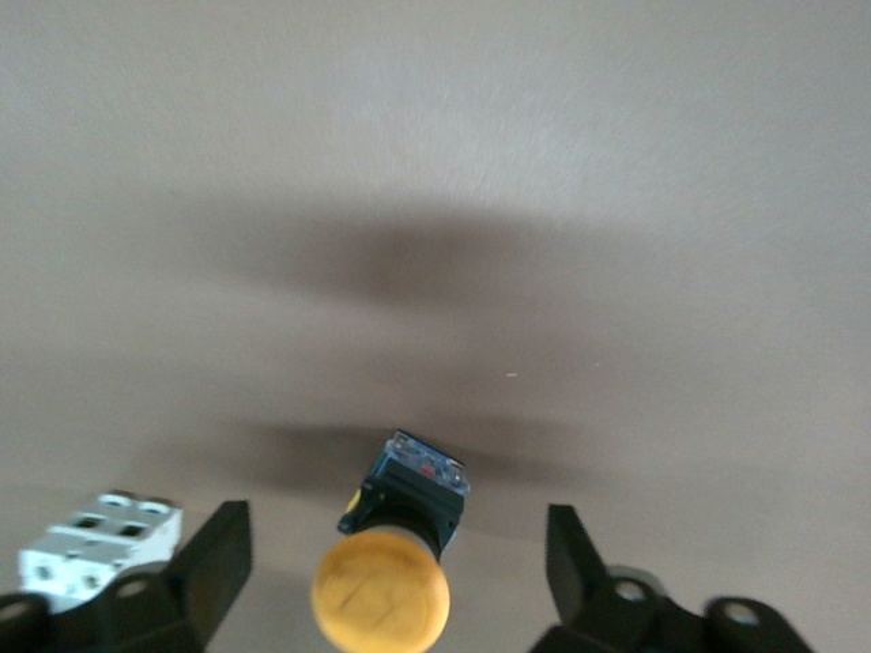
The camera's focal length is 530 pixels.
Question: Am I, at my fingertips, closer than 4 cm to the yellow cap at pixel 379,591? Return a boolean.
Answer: True

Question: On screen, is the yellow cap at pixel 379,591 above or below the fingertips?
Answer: Below

